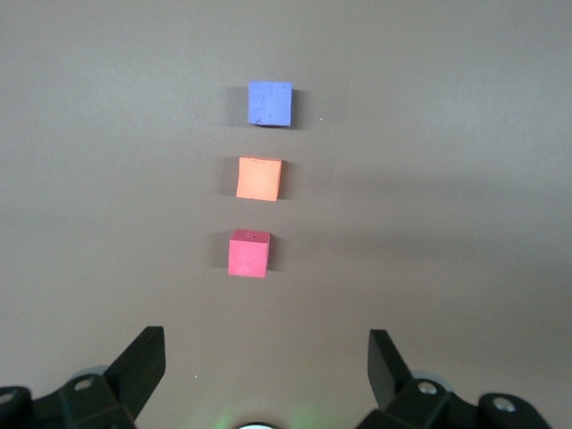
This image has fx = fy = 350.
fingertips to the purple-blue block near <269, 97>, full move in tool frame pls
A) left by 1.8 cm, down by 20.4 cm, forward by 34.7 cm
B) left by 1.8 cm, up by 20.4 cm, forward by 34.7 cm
B

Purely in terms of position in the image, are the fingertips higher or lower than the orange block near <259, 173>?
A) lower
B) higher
A

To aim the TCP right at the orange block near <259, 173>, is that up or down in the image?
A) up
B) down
A

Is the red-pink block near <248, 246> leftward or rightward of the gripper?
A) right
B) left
B

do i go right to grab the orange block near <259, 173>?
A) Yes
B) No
B

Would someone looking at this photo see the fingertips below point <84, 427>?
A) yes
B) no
B

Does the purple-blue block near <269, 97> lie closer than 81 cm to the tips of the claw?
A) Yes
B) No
A

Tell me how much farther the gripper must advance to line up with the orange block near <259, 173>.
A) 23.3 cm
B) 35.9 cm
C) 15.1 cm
B

